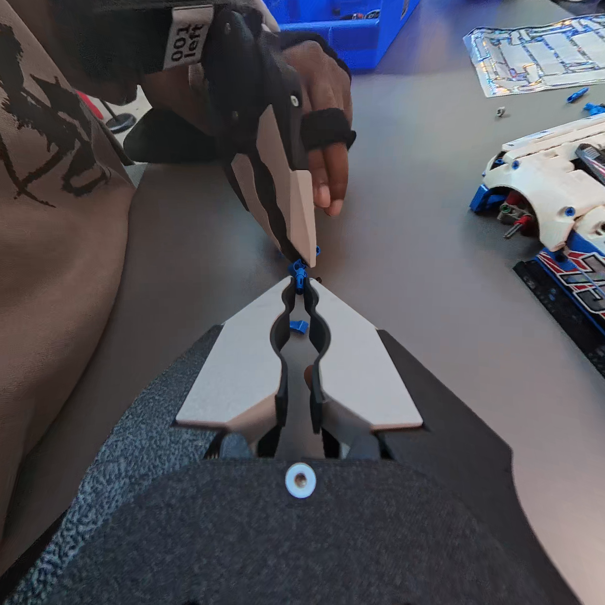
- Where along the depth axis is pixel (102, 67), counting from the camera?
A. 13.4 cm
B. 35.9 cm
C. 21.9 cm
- A. 13.4 cm
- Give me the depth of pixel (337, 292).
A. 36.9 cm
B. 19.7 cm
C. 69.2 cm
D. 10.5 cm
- B. 19.7 cm
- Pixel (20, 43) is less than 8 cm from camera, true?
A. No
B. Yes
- A. No
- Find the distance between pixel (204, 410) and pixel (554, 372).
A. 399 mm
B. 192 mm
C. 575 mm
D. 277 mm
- B. 192 mm
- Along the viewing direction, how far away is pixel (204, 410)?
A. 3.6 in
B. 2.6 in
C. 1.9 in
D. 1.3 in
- B. 2.6 in
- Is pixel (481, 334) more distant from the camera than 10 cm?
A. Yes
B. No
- A. Yes
